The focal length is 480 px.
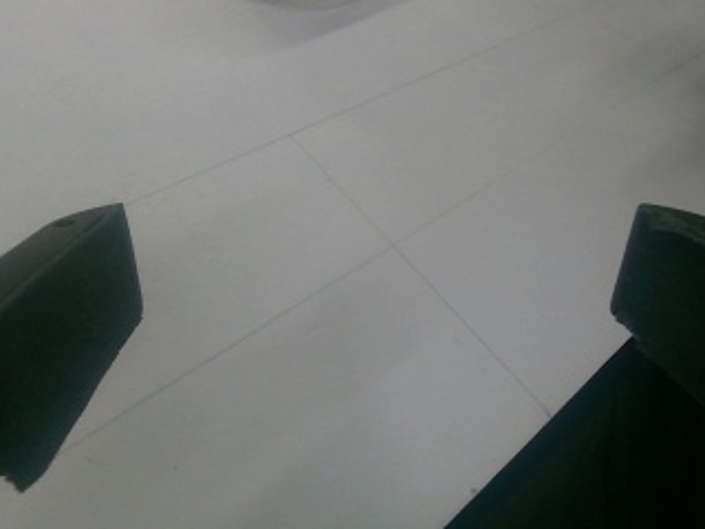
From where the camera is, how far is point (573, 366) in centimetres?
22.7

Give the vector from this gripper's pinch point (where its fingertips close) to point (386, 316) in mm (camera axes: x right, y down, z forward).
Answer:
(13, 29, 118)

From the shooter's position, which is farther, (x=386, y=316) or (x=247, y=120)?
(x=247, y=120)

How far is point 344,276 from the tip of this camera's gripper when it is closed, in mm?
127

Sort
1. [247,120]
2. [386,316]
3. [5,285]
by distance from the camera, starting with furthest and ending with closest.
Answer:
1. [247,120]
2. [386,316]
3. [5,285]

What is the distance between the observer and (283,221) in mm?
245

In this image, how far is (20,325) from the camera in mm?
60

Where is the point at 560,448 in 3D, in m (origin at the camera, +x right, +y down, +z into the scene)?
(0.089, 0.079, 0.205)

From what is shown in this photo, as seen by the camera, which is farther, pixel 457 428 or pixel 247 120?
pixel 247 120

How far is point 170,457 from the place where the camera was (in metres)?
0.18

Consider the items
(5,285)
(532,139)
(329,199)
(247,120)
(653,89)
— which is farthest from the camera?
(653,89)

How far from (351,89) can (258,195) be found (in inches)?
4.20

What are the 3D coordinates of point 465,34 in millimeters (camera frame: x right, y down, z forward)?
(86, -174, 362)

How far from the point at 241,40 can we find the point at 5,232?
189 millimetres

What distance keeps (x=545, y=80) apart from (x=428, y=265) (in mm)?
195

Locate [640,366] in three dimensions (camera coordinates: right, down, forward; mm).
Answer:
(139, 50, 232)

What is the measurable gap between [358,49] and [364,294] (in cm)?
19.2

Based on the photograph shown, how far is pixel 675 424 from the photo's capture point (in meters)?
0.22

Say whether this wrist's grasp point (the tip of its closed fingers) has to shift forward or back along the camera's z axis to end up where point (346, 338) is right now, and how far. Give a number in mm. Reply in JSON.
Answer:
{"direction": "forward", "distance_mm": 109}

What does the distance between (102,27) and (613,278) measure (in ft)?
1.13

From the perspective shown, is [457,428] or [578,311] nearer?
[457,428]

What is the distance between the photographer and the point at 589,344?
23.5cm

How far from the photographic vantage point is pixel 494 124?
0.31 metres

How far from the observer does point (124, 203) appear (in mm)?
236

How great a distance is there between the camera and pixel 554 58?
1.190ft

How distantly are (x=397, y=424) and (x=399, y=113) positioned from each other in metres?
0.19

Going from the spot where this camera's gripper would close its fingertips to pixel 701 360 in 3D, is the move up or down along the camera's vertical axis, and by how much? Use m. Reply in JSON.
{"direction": "down", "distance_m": 0.019}
